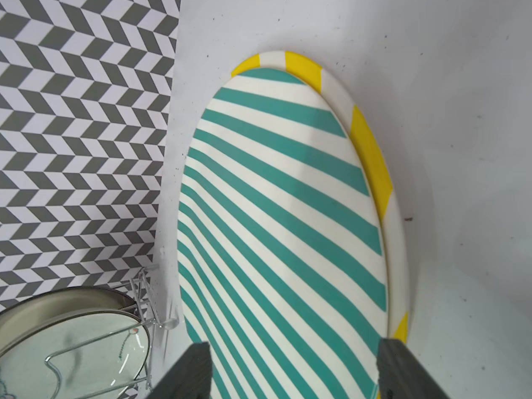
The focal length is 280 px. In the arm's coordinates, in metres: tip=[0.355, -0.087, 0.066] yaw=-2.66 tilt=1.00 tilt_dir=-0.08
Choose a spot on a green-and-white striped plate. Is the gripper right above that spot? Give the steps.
Green-and-white striped plate: at (284, 209)
Spot straight below the gripper: (367, 310)
Error right in the image ≈ -0.054 m
Error up in the image ≈ 0.037 m
Image right, in the arm's axes = (cos(yaw), sin(yaw)) = (cos(-2.66), sin(-2.66)) = (-0.886, -0.463)
Image up, in the arm's axes = (-sin(yaw), cos(yaw)) = (0.463, -0.886)
Move = error right * image right + error up * image up = -0.054 * (-0.886, -0.463) + 0.037 * (0.463, -0.886) = (0.065, -0.008) m
New position = tip + move = (0.355, -0.087) + (0.065, -0.008) = (0.420, -0.095) m
Length of the move = sqrt(0.065^2 + (-0.008)^2) = 0.065 m
Lined up (within 0.02 m)? 0.065 >= 0.02, so no
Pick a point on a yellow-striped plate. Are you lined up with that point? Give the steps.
Yellow-striped plate: at (372, 161)
Spot straight below the gripper: (367, 310)
Error right in the image ≈ 0.002 m
Error up in the image ≈ 0.060 m
Image right, in the arm's axes = (cos(yaw), sin(yaw)) = (cos(-2.66), sin(-2.66)) = (-0.886, -0.463)
Image up, in the arm's axes = (-sin(yaw), cos(yaw)) = (0.463, -0.886)
Move = error right * image right + error up * image up = 0.002 * (-0.886, -0.463) + 0.060 * (0.463, -0.886) = (0.026, -0.054) m
New position = tip + move = (0.355, -0.087) + (0.026, -0.054) = (0.381, -0.141) m
Length of the move = sqrt(0.026^2 + (-0.054)^2) = 0.060 m
Lined up (within 0.02 m)? 0.060 >= 0.02, so no
